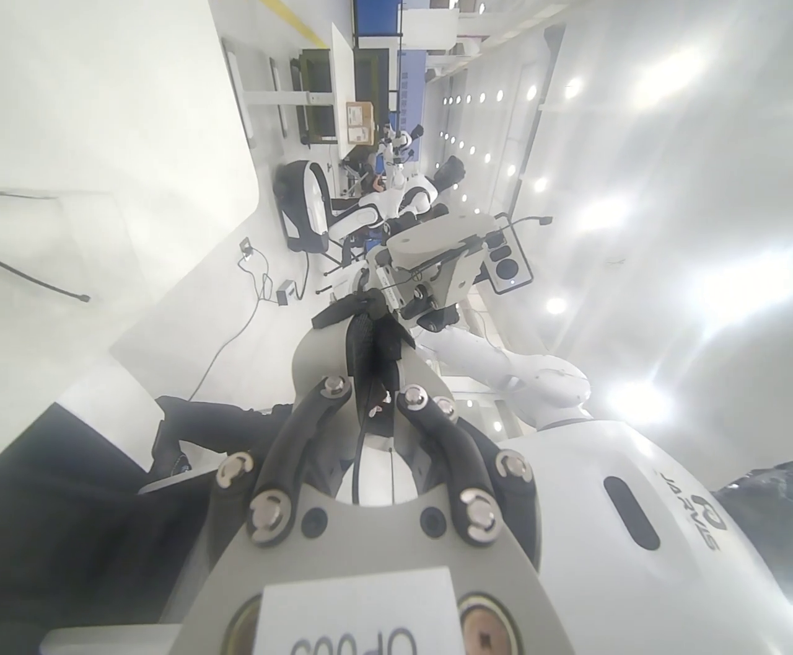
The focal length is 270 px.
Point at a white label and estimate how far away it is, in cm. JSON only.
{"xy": [406, 613], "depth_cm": 4.8}
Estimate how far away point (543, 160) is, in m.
4.49
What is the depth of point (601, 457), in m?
0.35
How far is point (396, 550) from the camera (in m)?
0.06
